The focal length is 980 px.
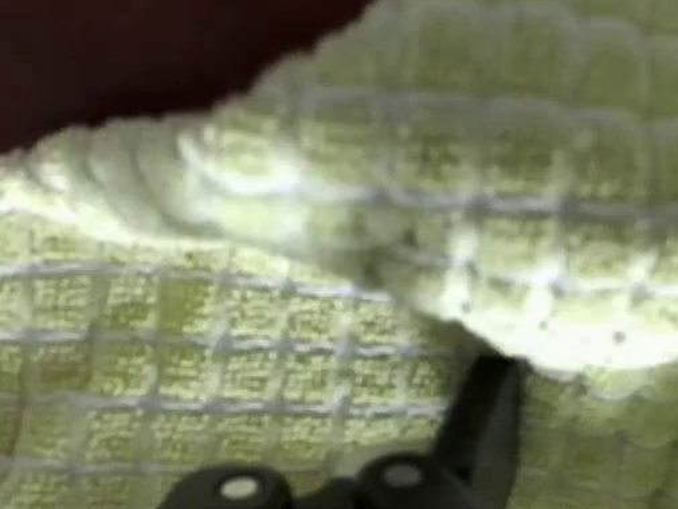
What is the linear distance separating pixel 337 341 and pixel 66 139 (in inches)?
1.83

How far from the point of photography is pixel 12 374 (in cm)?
15.3

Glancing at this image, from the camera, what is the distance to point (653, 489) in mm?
146

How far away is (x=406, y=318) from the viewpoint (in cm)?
14.7

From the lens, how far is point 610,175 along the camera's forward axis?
0.359 ft

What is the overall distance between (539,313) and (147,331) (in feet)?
0.205

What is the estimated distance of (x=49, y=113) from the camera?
0.507ft

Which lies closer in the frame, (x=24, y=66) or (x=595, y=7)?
(x=595, y=7)

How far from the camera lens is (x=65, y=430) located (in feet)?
0.500

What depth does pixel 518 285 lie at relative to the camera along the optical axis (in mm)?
114

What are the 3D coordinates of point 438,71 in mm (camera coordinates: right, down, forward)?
(12, -21, 115)

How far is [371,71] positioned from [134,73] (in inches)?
1.86

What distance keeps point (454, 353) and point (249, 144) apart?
4.8cm

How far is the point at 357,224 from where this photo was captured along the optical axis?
120 mm

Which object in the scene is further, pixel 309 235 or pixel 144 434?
pixel 144 434

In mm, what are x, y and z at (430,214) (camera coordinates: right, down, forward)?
(11, -5, 115)

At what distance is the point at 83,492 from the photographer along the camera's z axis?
0.152 meters

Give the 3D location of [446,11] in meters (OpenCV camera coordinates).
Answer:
(0.013, -0.029, 0.117)

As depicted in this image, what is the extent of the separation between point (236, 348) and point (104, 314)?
0.020m

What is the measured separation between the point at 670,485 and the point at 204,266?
78 mm

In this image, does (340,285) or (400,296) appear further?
(340,285)
